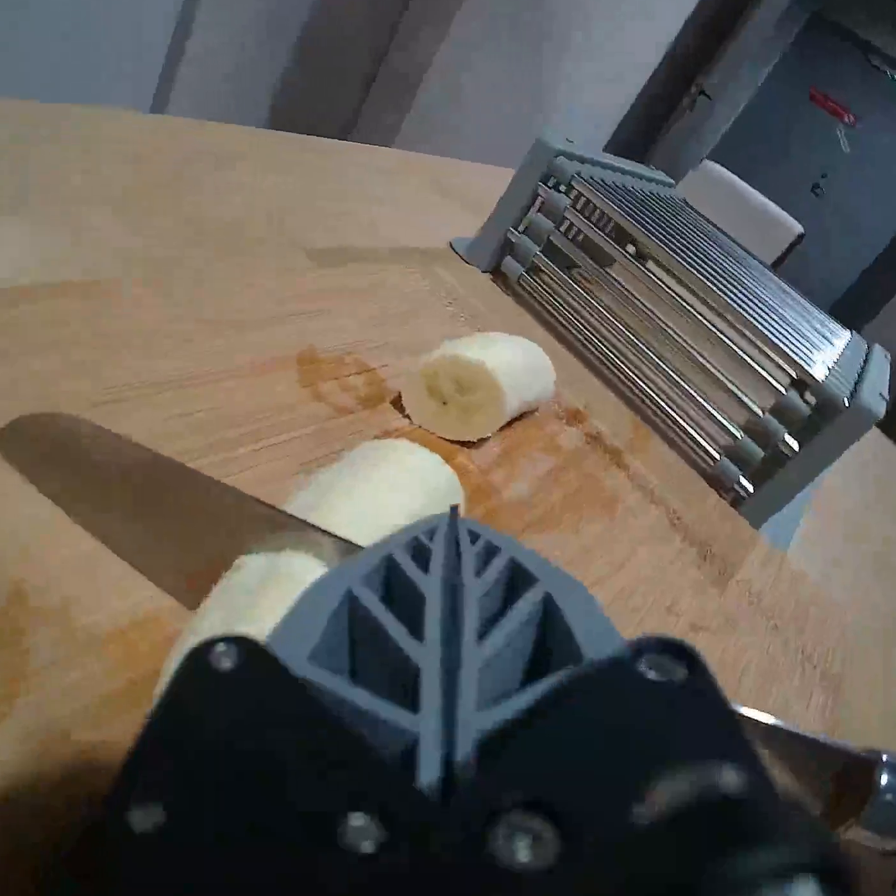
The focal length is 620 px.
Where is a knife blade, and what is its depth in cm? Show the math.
Pixel: (131, 487)
Opposite edges: (137, 572), (188, 465)
Size in the image = sqrt((188 - 137)^2 + (572 - 465)^2) = 119 px
True size: about 2.5 cm
Distance from the camera = focal length * true size / size in the image = 620 * 2.5 / 119 = 13.0 cm
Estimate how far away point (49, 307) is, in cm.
16.7
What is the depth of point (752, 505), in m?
0.303
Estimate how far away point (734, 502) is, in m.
0.316
